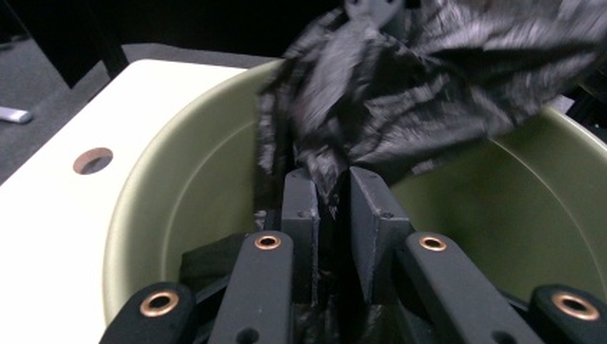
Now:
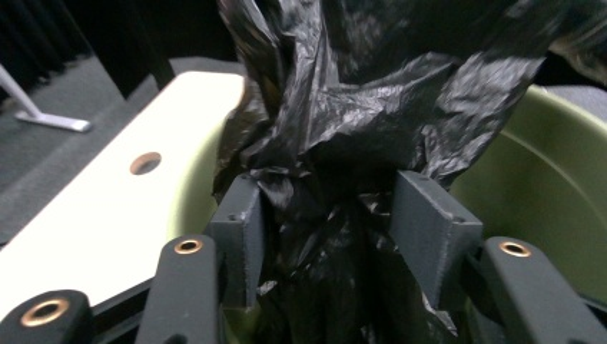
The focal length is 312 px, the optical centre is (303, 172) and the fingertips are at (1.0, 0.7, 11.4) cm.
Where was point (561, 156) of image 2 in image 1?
[537, 159]
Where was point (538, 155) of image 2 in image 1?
[516, 158]
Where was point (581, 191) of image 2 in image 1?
[554, 192]
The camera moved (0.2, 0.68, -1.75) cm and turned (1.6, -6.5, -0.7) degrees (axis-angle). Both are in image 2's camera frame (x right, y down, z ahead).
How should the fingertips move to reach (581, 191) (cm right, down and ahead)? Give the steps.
In image 1: (554, 192)
Lens distortion: small
Corrected for the turn = (554, 192) rotated by (-1.6, 6.5, 0.7) degrees = (619, 207)
Parallax in x = 619 - 581 = 38 px
Pixels from centre = 619 - 303 = 316 px
Depth = (focal length × move right - pixels from centre × move ahead) / parallax = (312 × 0.2 - 316 × (-1.75)) / 38 = (62.4 - (-553)) / 38 = 615.4 / 38 = 16.2 cm
Right of the camera ≈ 14.6 cm
Down from the camera ≈ 1.0 cm
From the fingertips = (right, down, depth) - fingertips = (14.6, 1.0, 16.2) - (1.0, 0.7, 11.4) = (13.6, 0.3, 4.8) cm
Would the fingertips close on that exact spot? no
